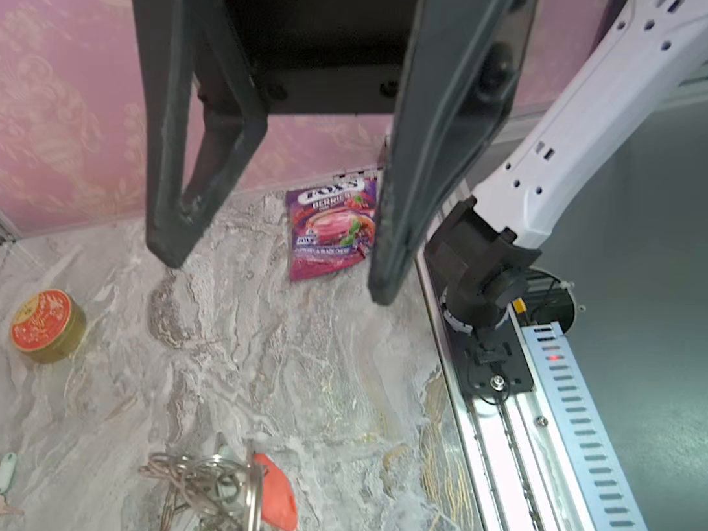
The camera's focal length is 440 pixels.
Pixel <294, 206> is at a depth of 65.5 cm.
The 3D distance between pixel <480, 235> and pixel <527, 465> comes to 21.8 cm.
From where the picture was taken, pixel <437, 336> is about 54.7 cm away.
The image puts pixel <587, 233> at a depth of 62.1 cm.
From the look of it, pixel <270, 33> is 14.5 cm from the camera.
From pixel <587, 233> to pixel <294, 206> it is 36.9 cm.
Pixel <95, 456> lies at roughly 46.4 cm from the camera.
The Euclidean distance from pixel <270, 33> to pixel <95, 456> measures 51.6 cm.
